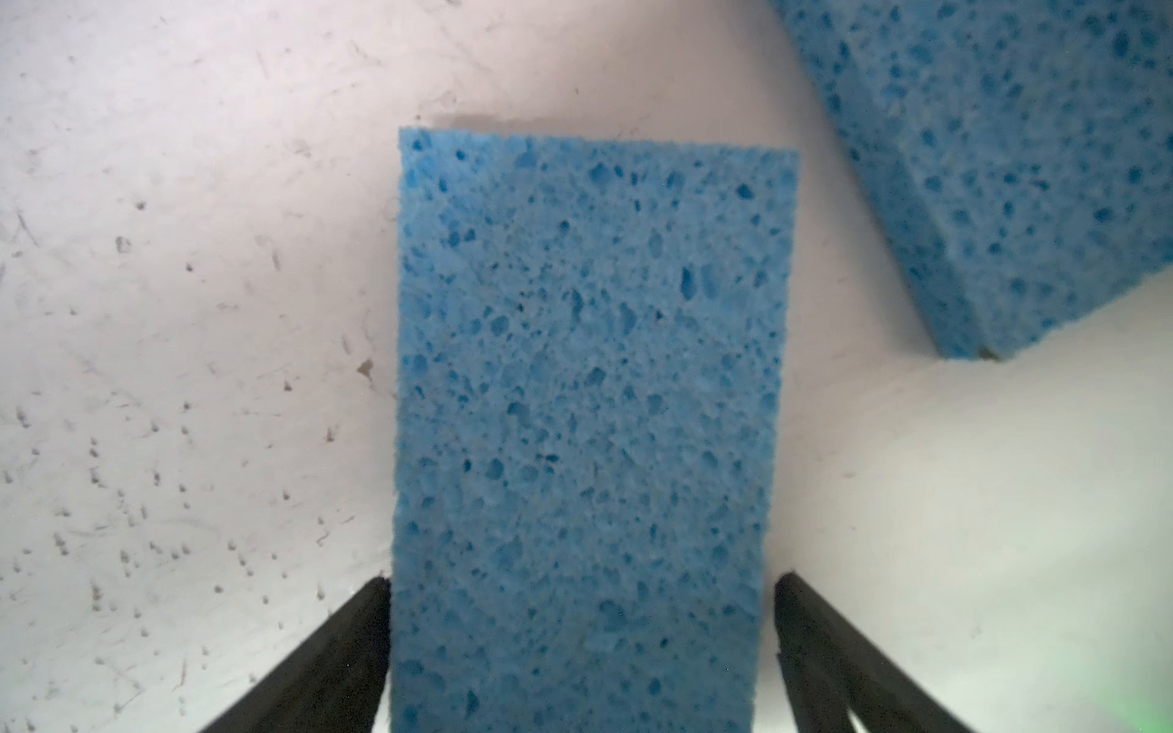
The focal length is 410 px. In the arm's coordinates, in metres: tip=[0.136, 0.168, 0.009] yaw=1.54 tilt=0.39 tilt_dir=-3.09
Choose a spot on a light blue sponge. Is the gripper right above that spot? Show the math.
Light blue sponge: pixel (583, 414)
Spot straight below the gripper: (581, 583)
Gap right in the image ≈ 0.001 m
Gap up in the image ≈ 0.042 m
Image right, in the arm's axes = (cos(yaw), sin(yaw)) = (cos(1.54), sin(1.54)) = (0.031, 1.000)
Image up, in the arm's axes = (-sin(yaw), cos(yaw)) = (-1.000, 0.031)
Move = gap right × image right + gap up × image up = 0.001 × (0.031, 1.000) + 0.042 × (-1.000, 0.031) = (-0.042, 0.002) m
Goal = tip + move = (0.136, 0.168) + (-0.042, 0.002) = (0.094, 0.170) m
Length of the move = √((-0.042)² + 0.002²) = 0.042 m
Lined up (within 0.02 m)? 0.042 ≥ 0.02, so no
